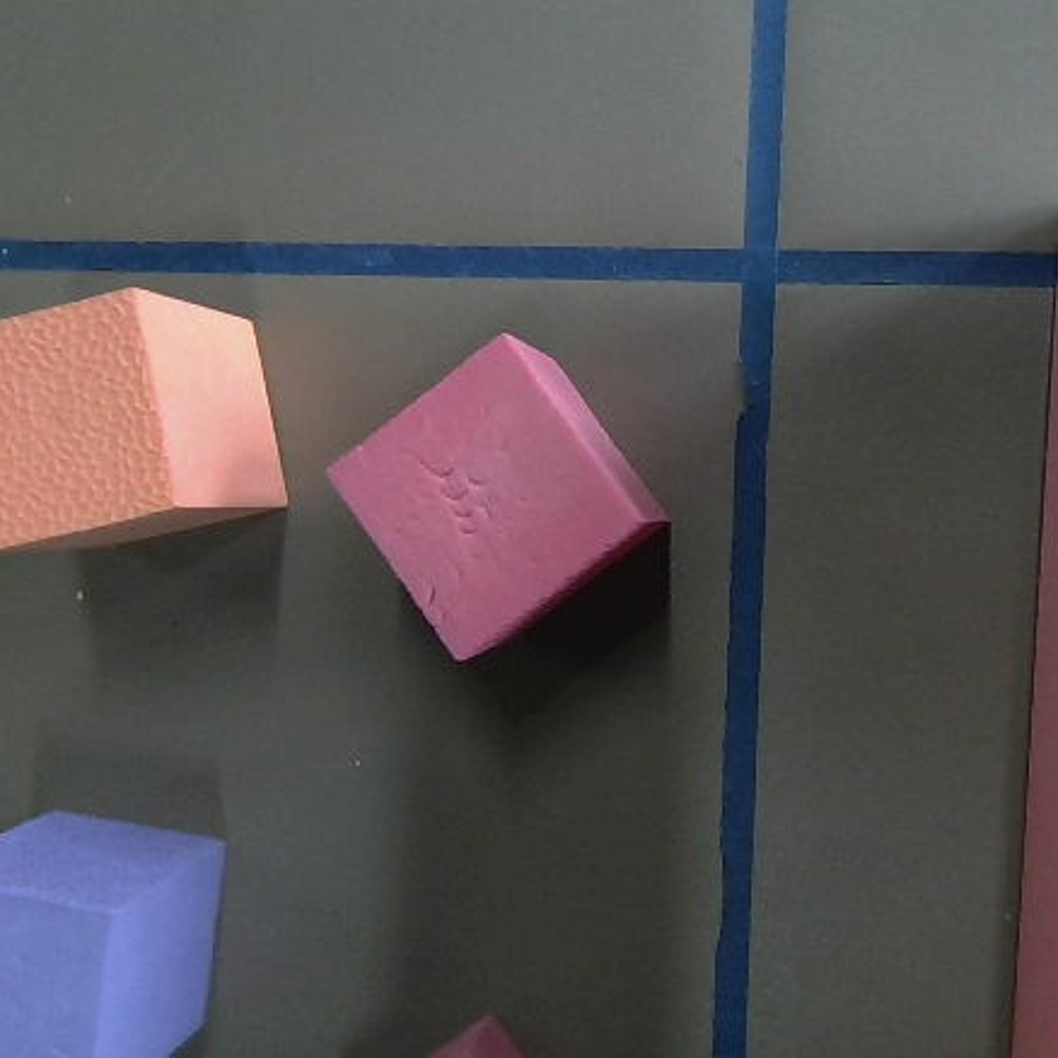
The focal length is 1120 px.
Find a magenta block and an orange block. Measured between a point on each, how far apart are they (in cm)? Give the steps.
Magenta block: pixel (493, 491), depth: about 28.7 cm
Orange block: pixel (107, 416), depth: about 29.5 cm
Gap across the image: about 10.5 cm
Depth gap = 29.5 - 28.7 = 0.8 cm
Straight-line distance = sqrt(gap across the image^2 + depth gap^2) = sqrt(10.5^2 + 0.8^2) = 10.5 cm
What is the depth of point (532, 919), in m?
0.34
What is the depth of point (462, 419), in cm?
28.8
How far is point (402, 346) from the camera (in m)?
0.35
